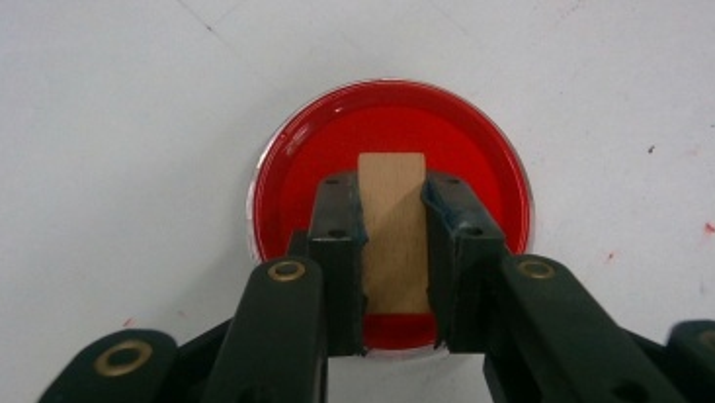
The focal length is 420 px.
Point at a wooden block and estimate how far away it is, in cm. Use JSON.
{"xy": [391, 171], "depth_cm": 10.1}
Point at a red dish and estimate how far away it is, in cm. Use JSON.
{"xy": [379, 114], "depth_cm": 12.2}
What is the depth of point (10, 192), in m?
0.13
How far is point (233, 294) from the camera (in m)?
0.12
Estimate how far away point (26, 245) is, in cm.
12.5
